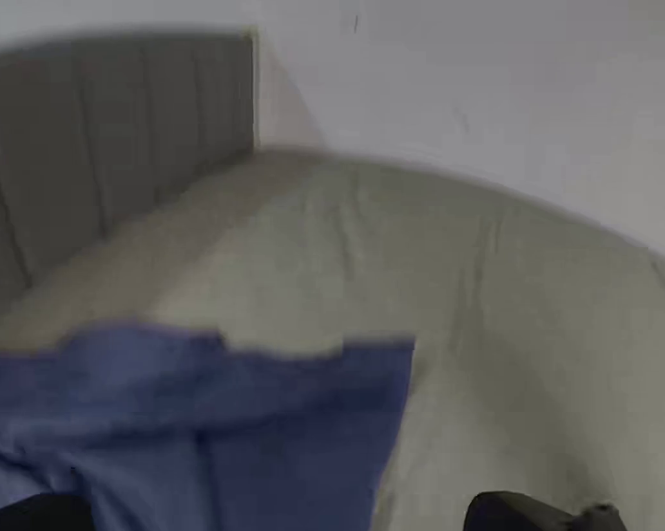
Estimate how far from the lens the spot at (267, 456) is.
(A) 48.6 centimeters (B) 177.0 centimeters (C) 25.4 centimeters (D) 92.7 centimeters
=> (C) 25.4 centimeters
Give me the depth of the spot at (439, 388).
(A) 33.7 centimeters (B) 18.2 centimeters
=> (A) 33.7 centimeters
Of the spot at (214, 203) and the spot at (404, 411), which lies nearer to the camera?
(A) the spot at (214, 203) (B) the spot at (404, 411)
=> (B) the spot at (404, 411)
depth from camera for the spot at (13, 354)
(A) 85.2 centimeters (B) 50.3 centimeters (C) 29.7 centimeters (D) 144.2 centimeters
=> (C) 29.7 centimeters
